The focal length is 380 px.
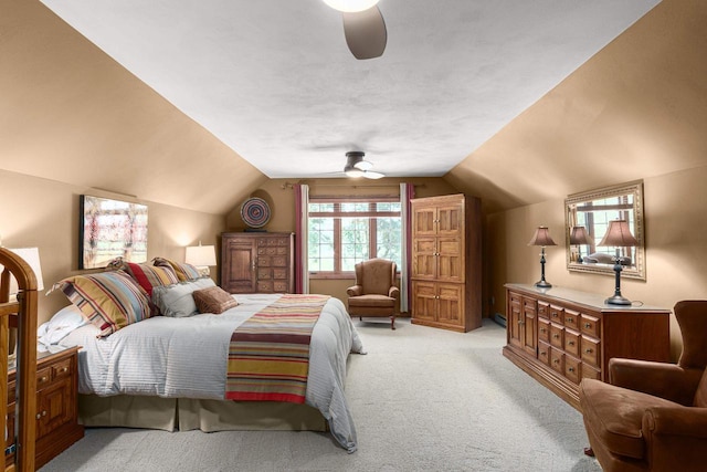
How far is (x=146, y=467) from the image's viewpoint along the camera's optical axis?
227 centimetres

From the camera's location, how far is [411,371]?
3.89m

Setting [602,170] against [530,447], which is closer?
[530,447]

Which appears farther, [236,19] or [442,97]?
[442,97]

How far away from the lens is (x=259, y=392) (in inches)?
101

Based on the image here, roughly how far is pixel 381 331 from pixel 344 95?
363 cm

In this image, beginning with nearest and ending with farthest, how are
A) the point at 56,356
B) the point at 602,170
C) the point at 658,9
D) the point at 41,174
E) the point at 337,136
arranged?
the point at 658,9, the point at 56,356, the point at 41,174, the point at 602,170, the point at 337,136

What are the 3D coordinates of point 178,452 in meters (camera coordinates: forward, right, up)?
(2.43, -1.12, -1.39)

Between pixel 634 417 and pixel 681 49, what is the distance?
1928 millimetres

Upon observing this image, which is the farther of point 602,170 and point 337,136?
point 337,136

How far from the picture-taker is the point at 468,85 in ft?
9.77

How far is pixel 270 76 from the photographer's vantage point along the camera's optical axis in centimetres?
282

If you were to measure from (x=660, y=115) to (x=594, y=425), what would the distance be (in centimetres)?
200

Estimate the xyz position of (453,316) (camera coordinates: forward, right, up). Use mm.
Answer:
(5777, 1522, -1228)

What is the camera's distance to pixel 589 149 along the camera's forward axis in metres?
3.31

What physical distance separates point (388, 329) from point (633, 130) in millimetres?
3997

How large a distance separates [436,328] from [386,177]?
2.78 m

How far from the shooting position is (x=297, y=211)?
6.82 metres

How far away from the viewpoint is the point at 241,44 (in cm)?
235

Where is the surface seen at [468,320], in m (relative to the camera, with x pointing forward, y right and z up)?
(5.69, 1.73, -1.26)

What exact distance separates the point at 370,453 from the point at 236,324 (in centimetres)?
132

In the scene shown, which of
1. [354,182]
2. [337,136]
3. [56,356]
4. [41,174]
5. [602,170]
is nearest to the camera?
[56,356]

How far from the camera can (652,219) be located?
9.98 feet
